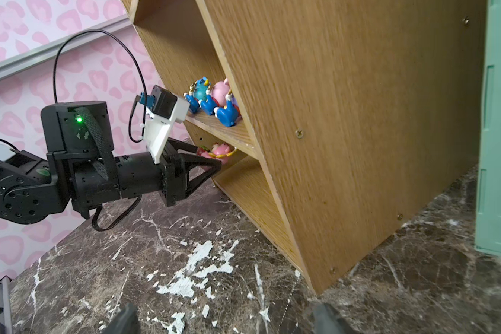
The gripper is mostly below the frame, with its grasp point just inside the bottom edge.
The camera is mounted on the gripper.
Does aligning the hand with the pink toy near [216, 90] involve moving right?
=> Nope
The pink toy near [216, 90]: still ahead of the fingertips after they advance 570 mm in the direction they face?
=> Nope
